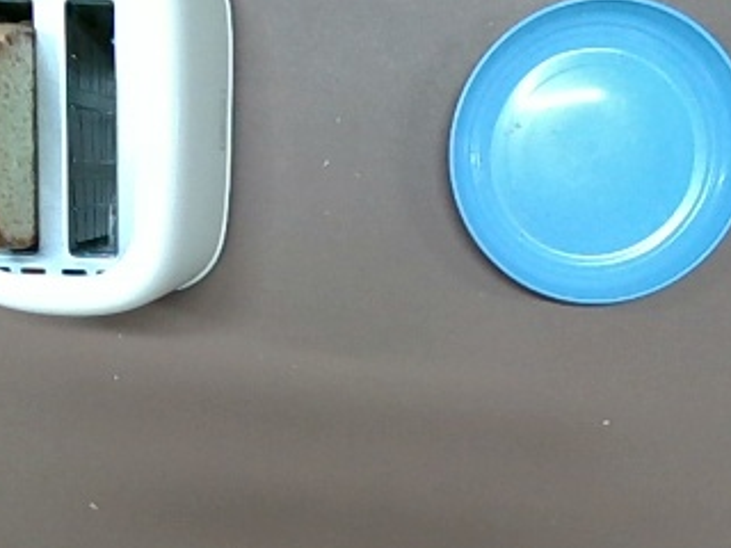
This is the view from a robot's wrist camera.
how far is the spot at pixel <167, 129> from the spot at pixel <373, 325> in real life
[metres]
They're about 0.229 m apart.

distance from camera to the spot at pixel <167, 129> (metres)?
Looks like 0.454 m.

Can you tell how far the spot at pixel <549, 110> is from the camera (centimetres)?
I'd say 59.8 cm.

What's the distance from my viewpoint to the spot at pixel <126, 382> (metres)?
0.631 m from the camera.

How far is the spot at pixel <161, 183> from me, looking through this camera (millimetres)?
Close to 456 mm.

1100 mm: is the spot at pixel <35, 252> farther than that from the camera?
no

